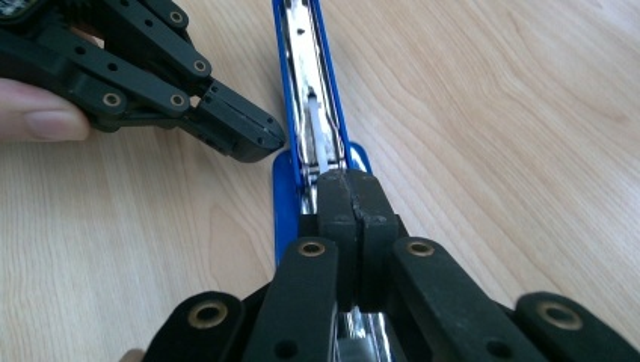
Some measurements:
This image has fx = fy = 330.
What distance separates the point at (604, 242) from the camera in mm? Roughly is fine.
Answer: 155
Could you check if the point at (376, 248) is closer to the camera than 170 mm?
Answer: yes
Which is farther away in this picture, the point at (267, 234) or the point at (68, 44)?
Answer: point at (267, 234)
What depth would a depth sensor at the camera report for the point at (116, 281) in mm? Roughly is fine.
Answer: 153
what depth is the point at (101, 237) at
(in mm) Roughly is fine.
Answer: 162
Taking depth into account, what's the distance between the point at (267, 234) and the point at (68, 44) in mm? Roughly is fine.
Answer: 106
